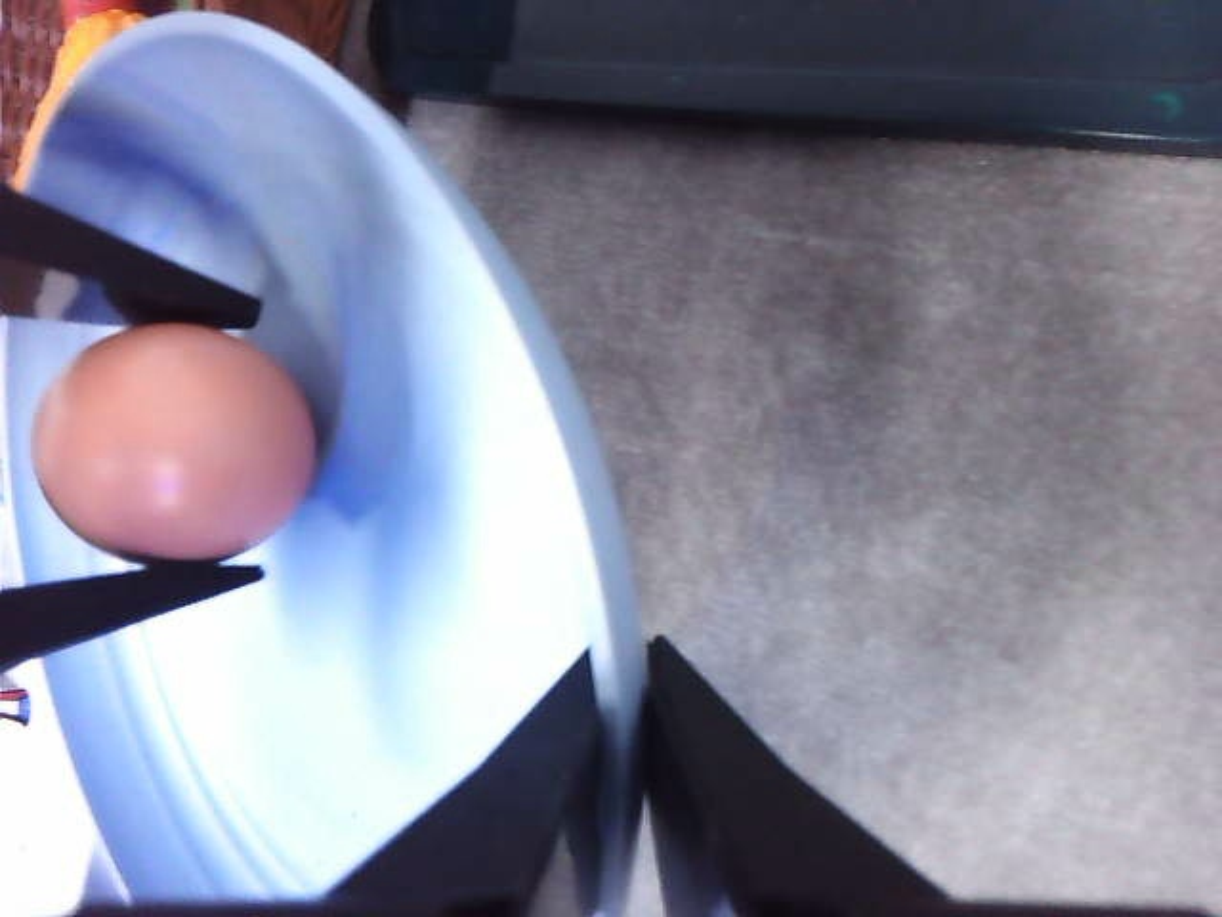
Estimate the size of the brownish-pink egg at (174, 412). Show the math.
True size ≈ 4.0 cm
Opposite edges: (174, 325), (174, 558)
Apparent size = 558 − 325 = 233 px
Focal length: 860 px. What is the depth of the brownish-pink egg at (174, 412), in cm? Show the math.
Distance = focal length × true size / apparent size = 860 × 4.0 / 233 = 14.8 cm
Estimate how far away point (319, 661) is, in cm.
18.0
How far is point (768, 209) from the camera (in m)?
0.205
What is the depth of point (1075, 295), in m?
0.167
